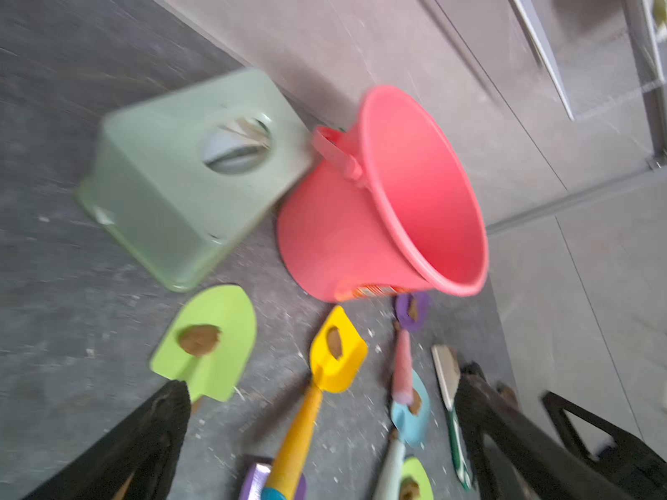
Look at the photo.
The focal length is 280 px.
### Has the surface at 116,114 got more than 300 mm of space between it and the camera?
nope

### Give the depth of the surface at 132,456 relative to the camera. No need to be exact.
The surface at 132,456 has a depth from the camera of 71 mm.

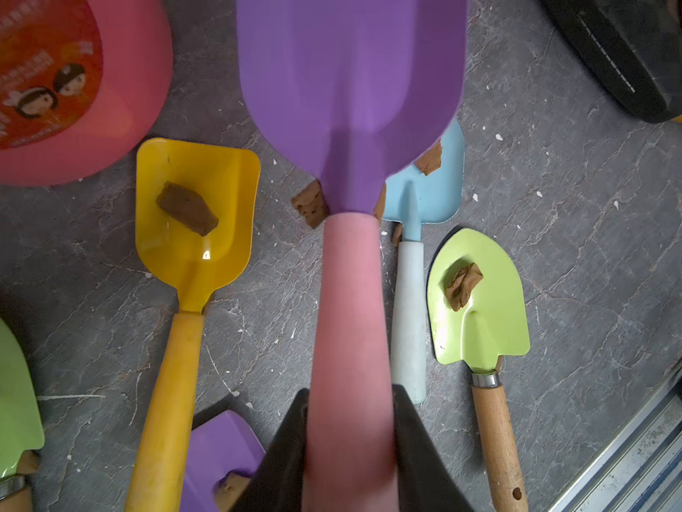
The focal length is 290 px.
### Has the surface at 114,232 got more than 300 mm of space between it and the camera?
nope

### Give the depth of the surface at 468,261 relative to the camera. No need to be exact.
The surface at 468,261 has a depth from the camera of 218 mm.

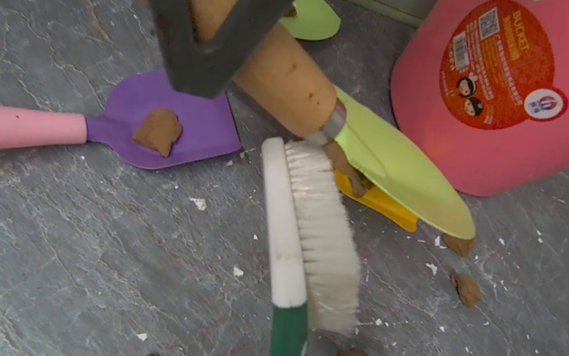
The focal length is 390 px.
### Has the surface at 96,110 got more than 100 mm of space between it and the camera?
yep

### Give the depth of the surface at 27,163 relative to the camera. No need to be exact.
The surface at 27,163 has a depth from the camera of 241 mm.

